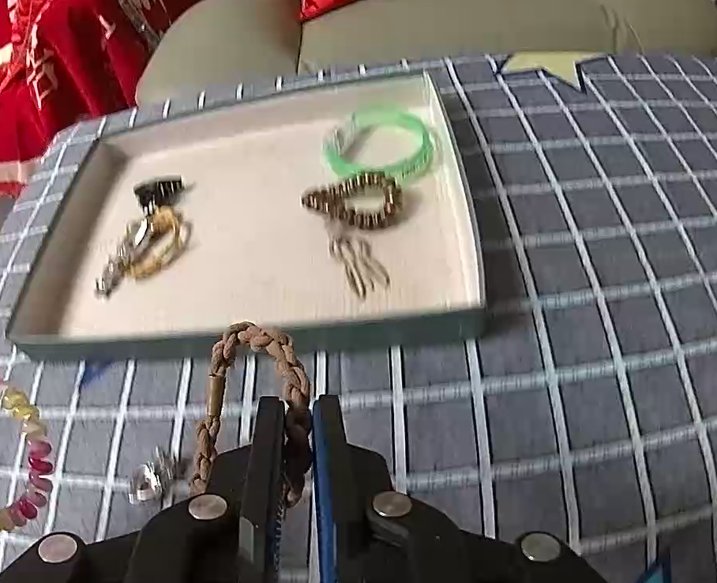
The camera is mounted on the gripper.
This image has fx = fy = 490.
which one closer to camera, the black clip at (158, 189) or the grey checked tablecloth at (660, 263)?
the grey checked tablecloth
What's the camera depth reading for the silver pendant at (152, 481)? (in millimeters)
Somewhere near 222mm.
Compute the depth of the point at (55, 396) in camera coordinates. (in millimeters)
Roughly 261mm.
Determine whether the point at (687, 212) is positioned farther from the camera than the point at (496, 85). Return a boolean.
False
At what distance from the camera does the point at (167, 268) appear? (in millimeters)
Roughly 302mm from the viewpoint.
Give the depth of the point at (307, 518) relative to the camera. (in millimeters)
Close to 206mm.
